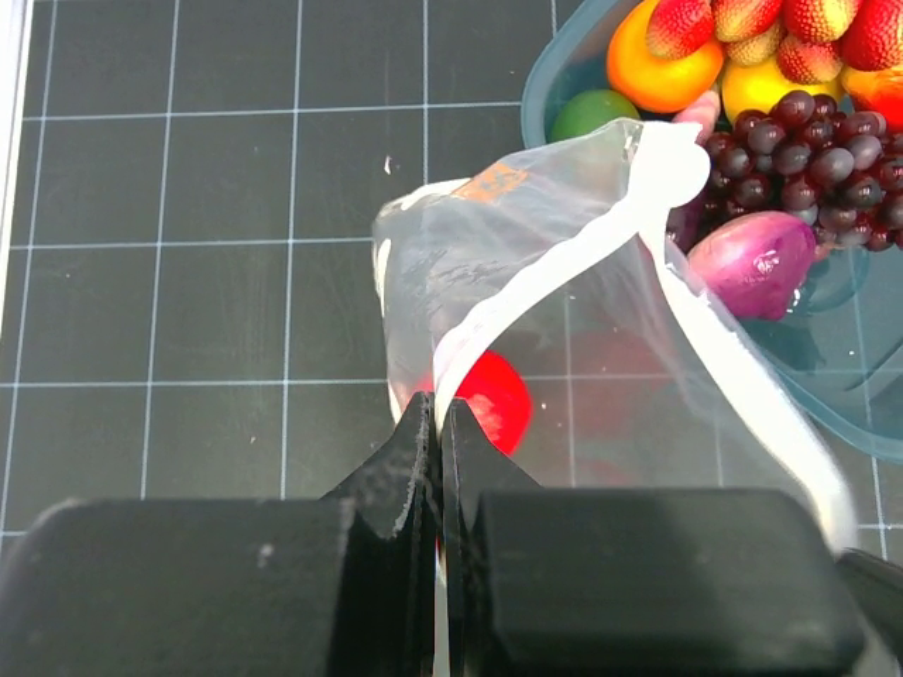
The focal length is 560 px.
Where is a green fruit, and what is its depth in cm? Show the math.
Position in the image: (590, 109)
Opposite edges: (555, 121), (628, 100)
Size in pixels = √((628 - 555)² + (121 - 100)²) = 76 px
Real size ≈ 5.1 cm
Depth = focal length · real size / size in pixels = 560 · 5.1 / 76 = 37.6 cm
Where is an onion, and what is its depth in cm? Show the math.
Position in the image: (754, 261)
Opposite edges: (720, 298), (805, 222)
Size in pixels = √((805 - 720)² + (298 - 222)²) = 114 px
Real size ≈ 6.6 cm
Depth = focal length · real size / size in pixels = 560 · 6.6 / 114 = 32.4 cm
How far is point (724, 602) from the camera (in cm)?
3.0
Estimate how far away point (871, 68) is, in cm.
30.2
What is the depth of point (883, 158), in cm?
31.4
